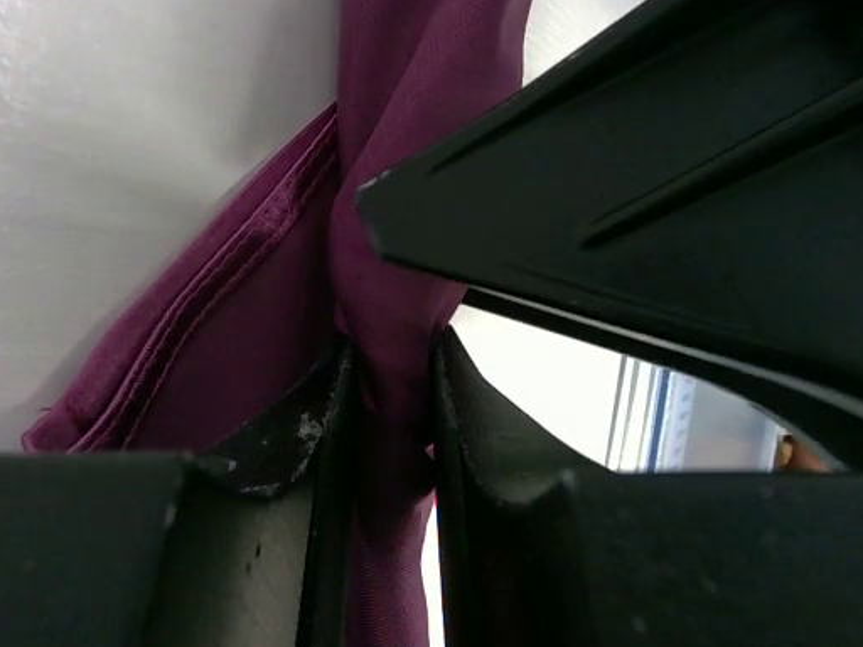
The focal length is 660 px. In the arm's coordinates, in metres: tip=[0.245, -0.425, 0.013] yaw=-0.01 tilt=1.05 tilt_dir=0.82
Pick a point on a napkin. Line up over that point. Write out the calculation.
Napkin: pixel (430, 51)
Where the gripper would land: (359, 330)
Gap right in the picture ~ -0.001 m
Gap up in the picture ~ 0.061 m
Picture right, in the arm's axes = (cos(yaw), sin(yaw)) = (cos(-0.01), sin(-0.01)) = (1.000, -0.010)
Picture up, in the arm's axes = (-sin(yaw), cos(yaw)) = (0.010, 1.000)
Move = gap right * picture right + gap up * picture up = -0.001 * (1.000, -0.010) + 0.061 * (0.010, 1.000) = (0.000, 0.061) m
New position = tip + move = (0.245, -0.425) + (0.000, 0.061) = (0.245, -0.364) m
Length of the move = sqrt(0.000**2 + 0.061**2) = 0.061 m
Lined up to begin with (within 0.02 m)? 0.061 >= 0.02, so no
